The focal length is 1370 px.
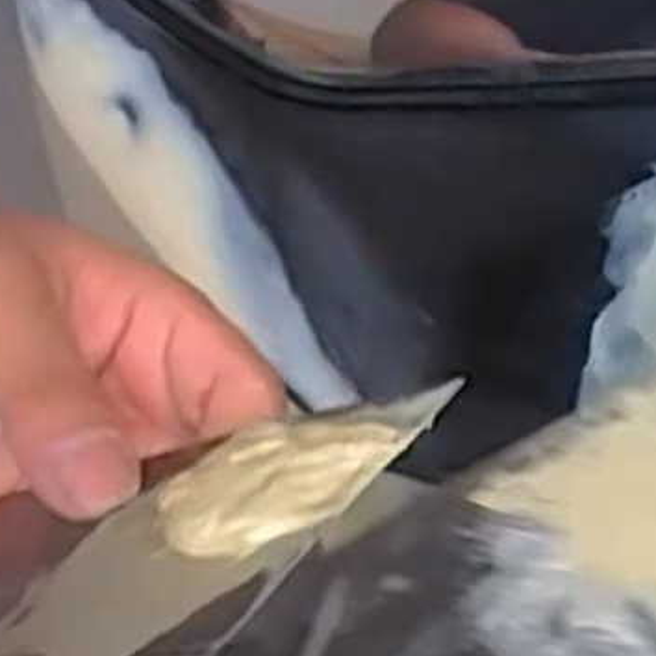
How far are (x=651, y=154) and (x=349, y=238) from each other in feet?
0.296

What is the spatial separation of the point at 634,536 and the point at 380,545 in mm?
50

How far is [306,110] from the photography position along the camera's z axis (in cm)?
40.3

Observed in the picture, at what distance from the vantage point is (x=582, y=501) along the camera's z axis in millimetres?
236

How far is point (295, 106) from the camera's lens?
1.333 ft

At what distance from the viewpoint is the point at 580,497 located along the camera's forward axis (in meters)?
0.237

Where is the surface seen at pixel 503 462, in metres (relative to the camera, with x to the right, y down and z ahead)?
(0.031, 0.025, 0.251)

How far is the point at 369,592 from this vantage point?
0.827ft

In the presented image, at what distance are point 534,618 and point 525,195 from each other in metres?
0.136

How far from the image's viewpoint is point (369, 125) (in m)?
0.384

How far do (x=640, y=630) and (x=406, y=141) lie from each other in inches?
7.36

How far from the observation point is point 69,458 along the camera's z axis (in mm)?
271

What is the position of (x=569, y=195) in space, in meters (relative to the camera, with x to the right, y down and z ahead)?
(0.055, -0.030, 0.329)

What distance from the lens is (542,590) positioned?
9.09 inches

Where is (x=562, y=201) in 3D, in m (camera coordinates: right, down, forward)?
(0.054, -0.029, 0.330)

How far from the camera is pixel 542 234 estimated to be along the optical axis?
13.05 inches
